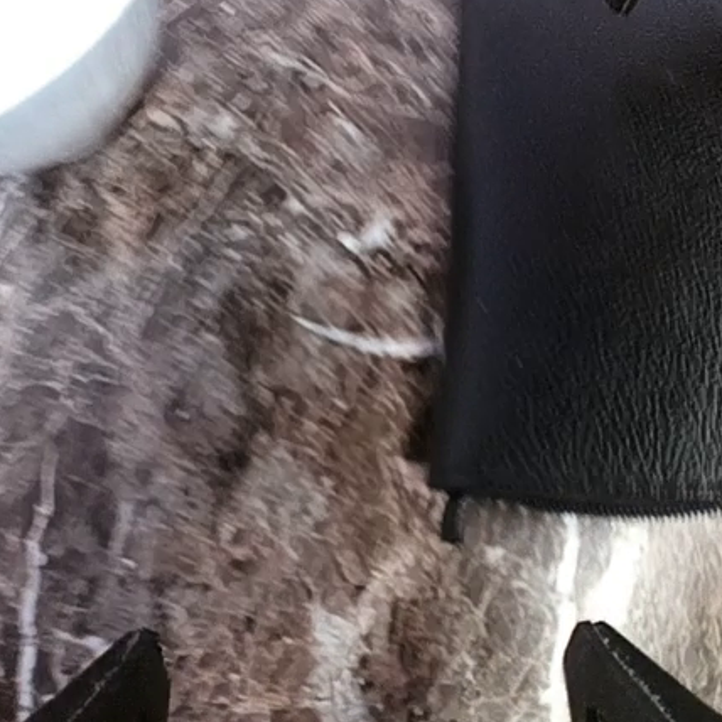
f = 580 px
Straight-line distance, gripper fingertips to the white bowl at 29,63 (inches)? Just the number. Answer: 8
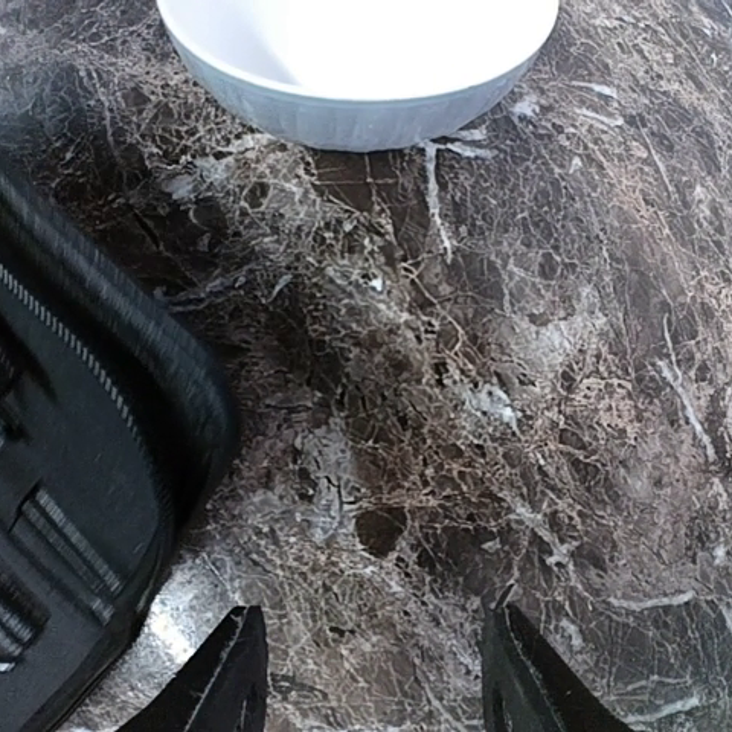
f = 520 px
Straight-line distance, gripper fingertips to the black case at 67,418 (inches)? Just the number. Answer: 4
